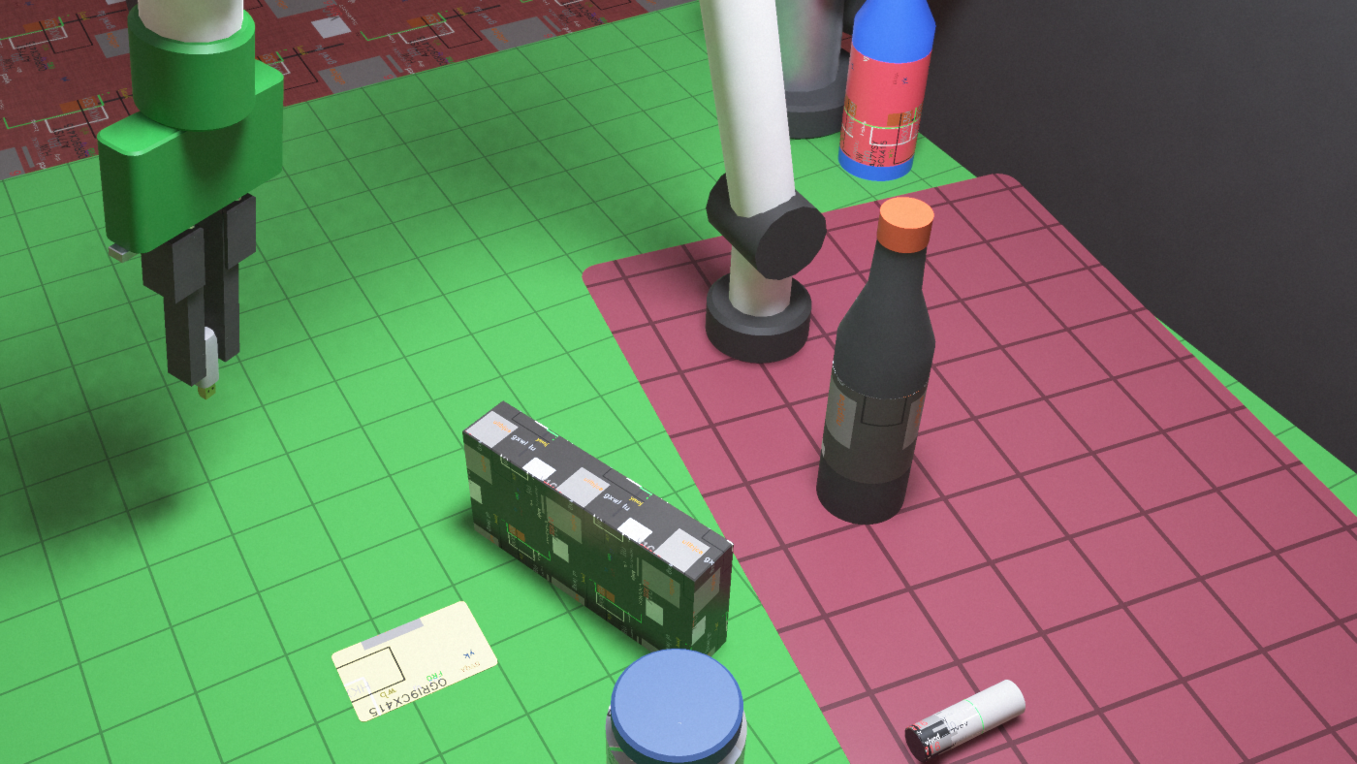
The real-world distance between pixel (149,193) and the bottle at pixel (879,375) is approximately 16 inches.
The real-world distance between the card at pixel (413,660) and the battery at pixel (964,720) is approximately 13 inches.
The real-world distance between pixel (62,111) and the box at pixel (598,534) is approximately 79 inches.
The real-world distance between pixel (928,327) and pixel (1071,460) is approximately 8 inches.
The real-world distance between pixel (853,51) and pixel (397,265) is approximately 16 inches.
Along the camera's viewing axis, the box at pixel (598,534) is 31 inches out.
